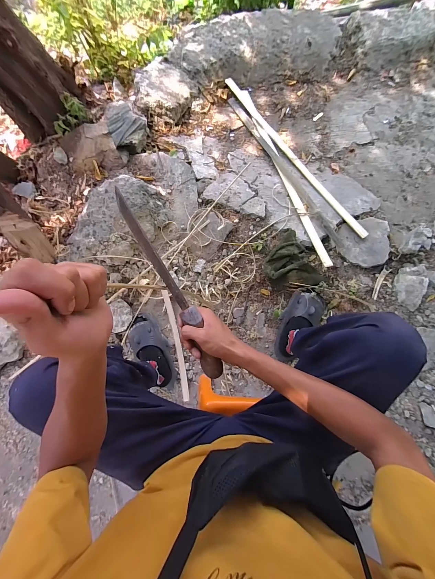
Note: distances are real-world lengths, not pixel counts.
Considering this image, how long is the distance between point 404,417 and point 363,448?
0.739 m

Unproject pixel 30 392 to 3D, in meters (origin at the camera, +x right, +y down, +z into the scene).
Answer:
(-0.320, 0.175, 0.400)

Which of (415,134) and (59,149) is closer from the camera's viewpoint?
(59,149)

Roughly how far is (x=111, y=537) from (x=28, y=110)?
3.888 feet

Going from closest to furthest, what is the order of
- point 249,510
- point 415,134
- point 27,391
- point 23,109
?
point 249,510 → point 27,391 → point 23,109 → point 415,134

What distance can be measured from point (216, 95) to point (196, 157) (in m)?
0.411

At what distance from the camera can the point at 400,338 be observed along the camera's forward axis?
366 millimetres

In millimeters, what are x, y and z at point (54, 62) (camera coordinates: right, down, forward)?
(-561, -782, 805)

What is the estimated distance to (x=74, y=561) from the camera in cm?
26.1

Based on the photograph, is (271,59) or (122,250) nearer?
(122,250)

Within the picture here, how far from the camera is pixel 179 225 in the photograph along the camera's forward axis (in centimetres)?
91.7

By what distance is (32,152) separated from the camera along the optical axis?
884mm

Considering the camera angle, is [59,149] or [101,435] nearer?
[101,435]

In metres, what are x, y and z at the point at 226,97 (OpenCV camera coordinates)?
(0.046, -0.939, 1.146)

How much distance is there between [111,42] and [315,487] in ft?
6.472

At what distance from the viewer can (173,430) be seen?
0.537 m

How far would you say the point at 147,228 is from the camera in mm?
884

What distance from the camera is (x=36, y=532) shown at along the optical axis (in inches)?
10.03

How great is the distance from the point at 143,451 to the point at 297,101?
5.032 feet

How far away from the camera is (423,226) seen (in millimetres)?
1007

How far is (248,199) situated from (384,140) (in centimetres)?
76.4

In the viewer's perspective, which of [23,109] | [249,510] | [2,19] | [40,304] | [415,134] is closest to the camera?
[40,304]

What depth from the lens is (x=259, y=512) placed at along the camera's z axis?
1.137 ft
